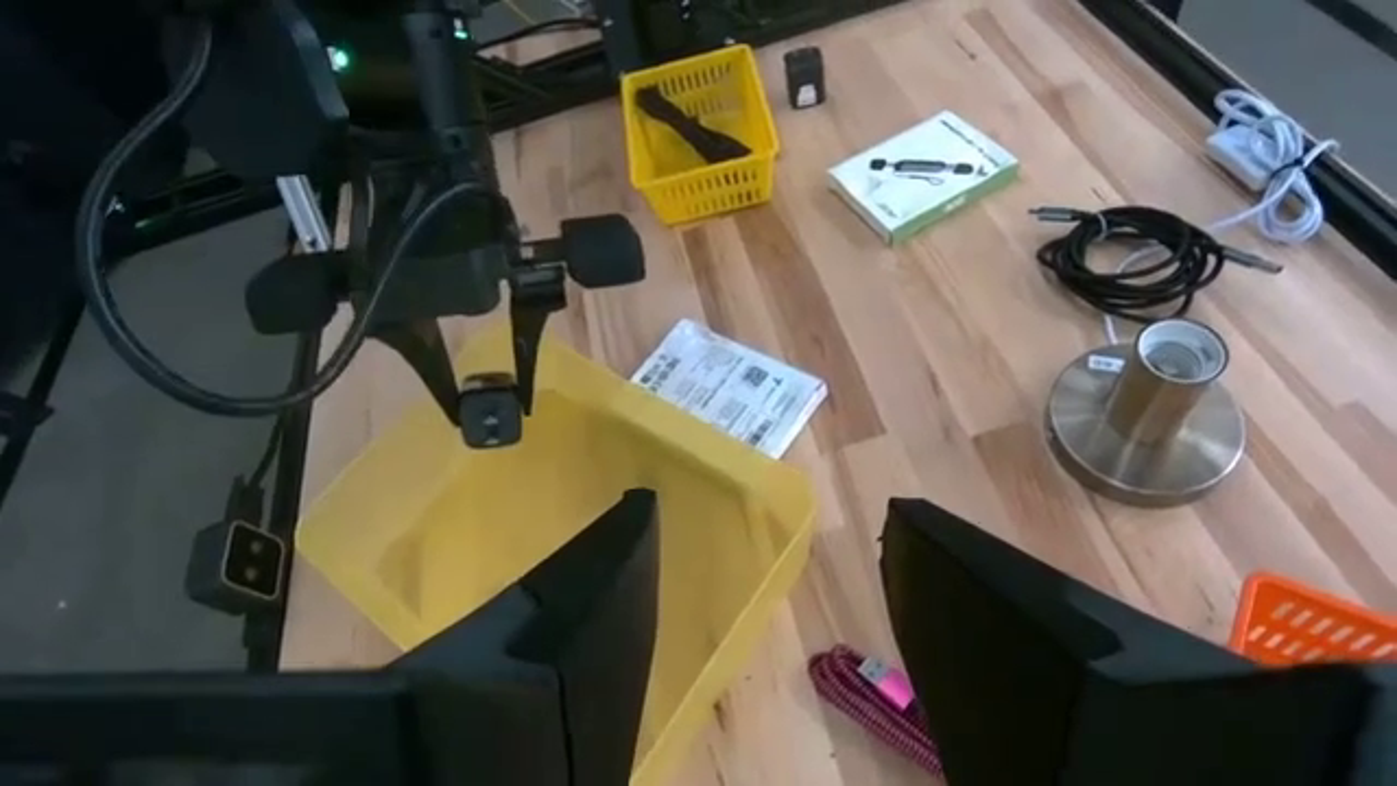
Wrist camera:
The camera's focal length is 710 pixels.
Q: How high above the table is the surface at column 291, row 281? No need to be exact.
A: It's 8 inches up.
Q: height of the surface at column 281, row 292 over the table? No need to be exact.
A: Its height is 8 inches.
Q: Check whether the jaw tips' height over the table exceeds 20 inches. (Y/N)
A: N
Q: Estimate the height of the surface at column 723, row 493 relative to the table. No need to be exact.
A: It's 0 inches up.
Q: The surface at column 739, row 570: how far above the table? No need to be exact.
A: Its height is 0 inches.
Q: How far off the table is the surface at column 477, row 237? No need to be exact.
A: Its height is 8 inches.
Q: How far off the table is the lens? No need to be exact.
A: The camera is at 16 inches.
